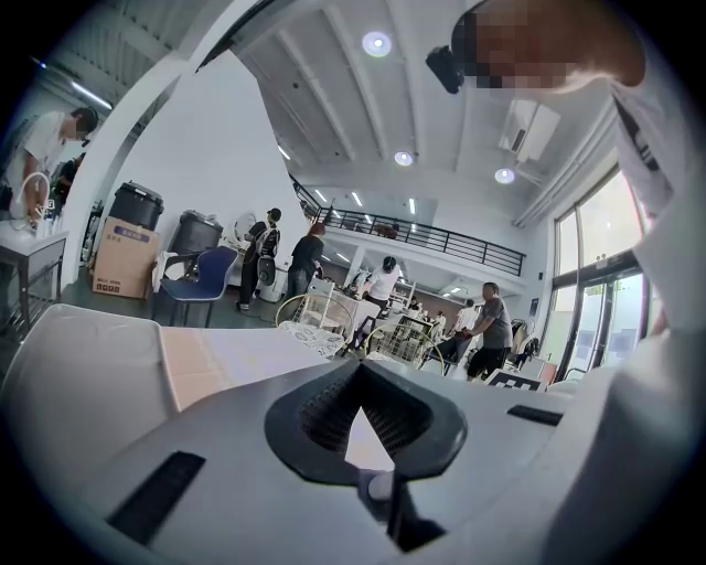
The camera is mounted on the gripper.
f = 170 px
Prompt: Which one is farther, camera-wise: the mezzanine railing at column 442, row 236 or the surface at column 264, row 339? Reply in plain English.
Response: The mezzanine railing at column 442, row 236 lies farther out.

Prompt: In this picture, how far from the camera is the surface at column 317, row 281? A rough figure will do. Reply in plain English.
Response: Around 1.7 m.

Prompt: Distance of the surface at column 489, row 156 from the lens? A rough figure will do. Reply in plain English.
Response: I'd estimate 3.2 m.

Prompt: What is the Euclidean distance between the mezzanine railing at column 442, row 236 and the surface at column 339, row 196? A rough figure will do. Reply in plain English.
Response: Roughly 4.8 m in a straight line.

